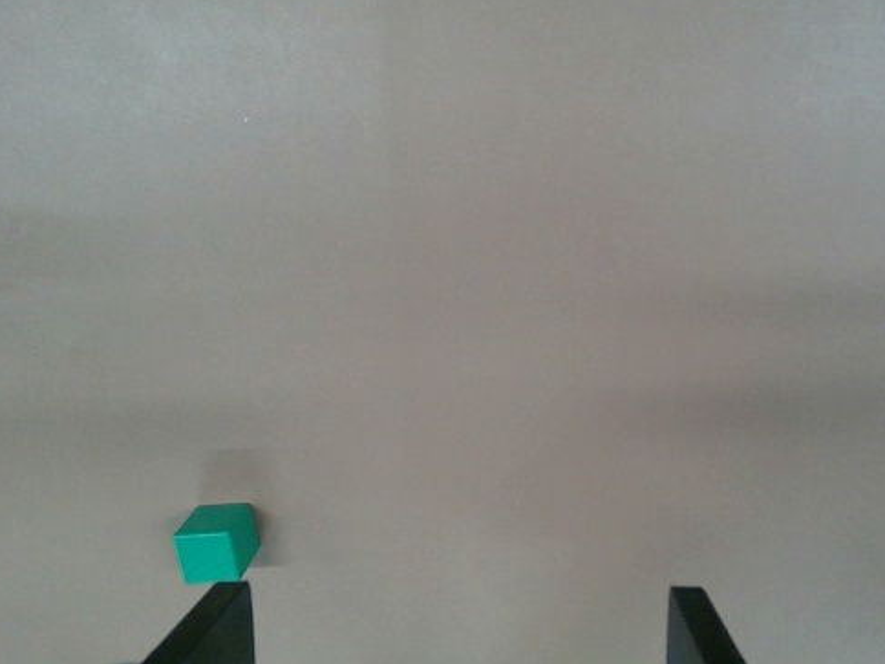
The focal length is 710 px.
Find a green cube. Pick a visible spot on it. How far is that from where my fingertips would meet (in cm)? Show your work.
Where the fingertips would meet: at (468, 604), depth: about 16.4 cm
Green cube: at (214, 540), depth: about 58.9 cm
Ahead = object depth - fingertip depth = 58.9 - 16.4 = 42.5 cm
Right of the fingertips: about -24.0 cm
Down from the fingertips: about 10.2 cm
Distance = sqrt(ahead^2 + right^2 + down^2) = sqrt(42.5^2 + (-24.0)^2 + 10.2^2) = 49.9 cm
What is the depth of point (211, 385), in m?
0.600
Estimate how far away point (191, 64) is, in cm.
52.6
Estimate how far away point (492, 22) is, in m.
0.518
